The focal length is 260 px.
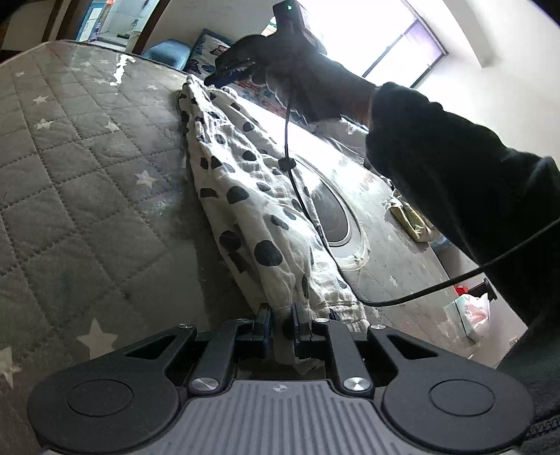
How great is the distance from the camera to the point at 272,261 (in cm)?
16.6

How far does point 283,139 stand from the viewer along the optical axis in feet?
1.68

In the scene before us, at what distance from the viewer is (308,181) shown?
43.8cm

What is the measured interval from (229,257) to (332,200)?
29.2 centimetres

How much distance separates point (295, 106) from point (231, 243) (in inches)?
7.79

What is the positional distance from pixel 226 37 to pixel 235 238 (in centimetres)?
198.2

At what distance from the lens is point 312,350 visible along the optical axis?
0.322 ft

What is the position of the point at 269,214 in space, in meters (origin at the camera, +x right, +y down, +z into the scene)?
(-0.008, -0.025, 0.193)

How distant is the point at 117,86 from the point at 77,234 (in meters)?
0.29

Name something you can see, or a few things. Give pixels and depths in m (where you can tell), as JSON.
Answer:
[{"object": "black cable", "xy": [420, 292]}, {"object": "dark sleeve", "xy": [455, 168], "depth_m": 0.208}]

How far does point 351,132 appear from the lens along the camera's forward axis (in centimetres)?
200.1

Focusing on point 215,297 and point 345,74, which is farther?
point 345,74

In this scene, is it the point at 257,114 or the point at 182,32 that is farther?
the point at 182,32

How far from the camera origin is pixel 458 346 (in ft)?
1.36

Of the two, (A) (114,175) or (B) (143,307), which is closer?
(B) (143,307)

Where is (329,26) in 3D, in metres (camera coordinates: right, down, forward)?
(0.510, -2.301, 1.955)

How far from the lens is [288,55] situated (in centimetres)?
25.1

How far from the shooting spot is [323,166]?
0.55m
